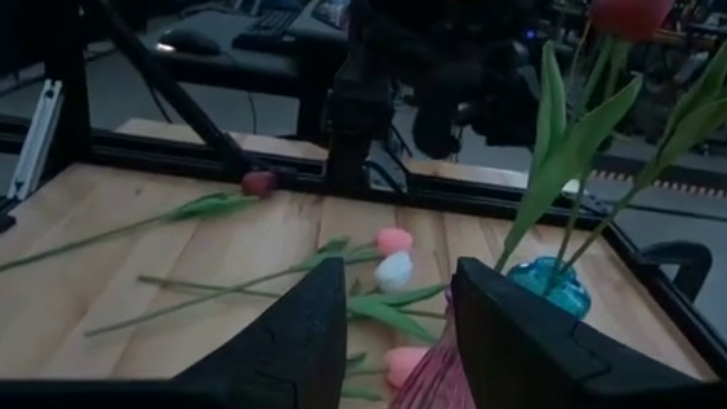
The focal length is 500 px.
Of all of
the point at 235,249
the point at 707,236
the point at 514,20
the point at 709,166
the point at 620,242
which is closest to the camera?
the point at 514,20

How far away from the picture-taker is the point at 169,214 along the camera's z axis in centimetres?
56.1

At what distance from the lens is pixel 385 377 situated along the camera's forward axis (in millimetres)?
403

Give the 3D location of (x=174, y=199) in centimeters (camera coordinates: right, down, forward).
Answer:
(-22.7, -0.7, 59.5)

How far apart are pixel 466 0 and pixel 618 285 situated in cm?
39.2

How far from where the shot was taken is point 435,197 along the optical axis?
2.198ft

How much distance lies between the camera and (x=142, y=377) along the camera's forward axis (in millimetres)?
367

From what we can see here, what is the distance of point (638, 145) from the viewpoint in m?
3.905

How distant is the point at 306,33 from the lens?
0.949m

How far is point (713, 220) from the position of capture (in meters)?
2.823

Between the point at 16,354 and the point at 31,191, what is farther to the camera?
the point at 31,191

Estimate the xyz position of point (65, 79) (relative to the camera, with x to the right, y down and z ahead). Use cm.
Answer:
(-36.0, -15.1, 58.9)

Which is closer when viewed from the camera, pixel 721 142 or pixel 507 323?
pixel 507 323

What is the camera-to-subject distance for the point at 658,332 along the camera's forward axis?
20.17 inches

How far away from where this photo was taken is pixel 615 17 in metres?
0.228

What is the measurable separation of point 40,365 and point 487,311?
1.278 feet

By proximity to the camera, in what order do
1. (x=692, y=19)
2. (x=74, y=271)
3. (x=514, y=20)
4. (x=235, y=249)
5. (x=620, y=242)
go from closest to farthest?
(x=514, y=20)
(x=74, y=271)
(x=235, y=249)
(x=620, y=242)
(x=692, y=19)

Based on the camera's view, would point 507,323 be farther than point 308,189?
No

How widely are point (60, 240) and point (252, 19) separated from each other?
89.4cm

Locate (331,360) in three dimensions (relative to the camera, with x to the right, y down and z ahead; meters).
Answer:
(-0.005, 0.026, 0.083)

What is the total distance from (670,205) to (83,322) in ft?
10.674

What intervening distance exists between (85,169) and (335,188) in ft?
1.049

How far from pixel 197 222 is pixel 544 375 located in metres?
0.535
